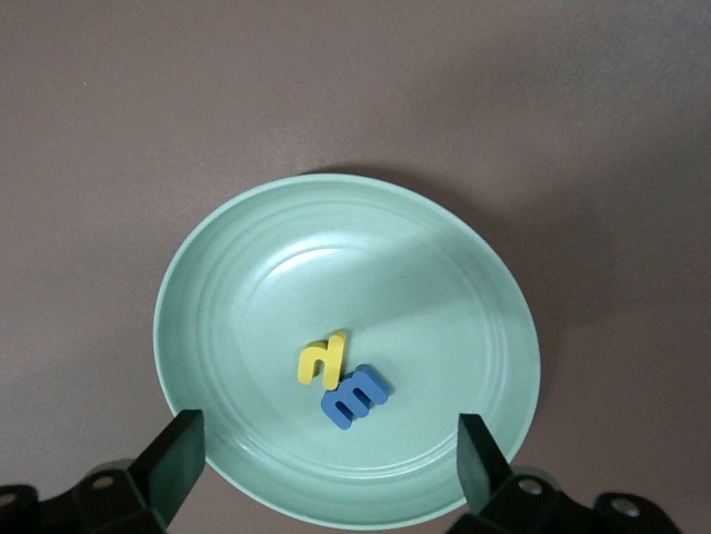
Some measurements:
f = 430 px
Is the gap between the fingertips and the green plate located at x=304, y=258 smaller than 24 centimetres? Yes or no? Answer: yes
